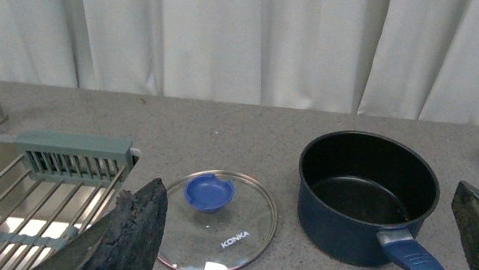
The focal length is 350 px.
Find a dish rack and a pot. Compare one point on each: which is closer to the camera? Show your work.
Dish rack: pixel (64, 178), depth ≈ 60.1 cm
Pot: pixel (368, 194), depth ≈ 50.6 cm
Compare the depths: 50.6 < 60.1
Answer: pot
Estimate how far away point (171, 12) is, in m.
0.623
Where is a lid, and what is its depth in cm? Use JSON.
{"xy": [220, 222], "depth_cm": 45.3}
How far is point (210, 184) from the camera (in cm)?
43.9
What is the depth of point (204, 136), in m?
0.613
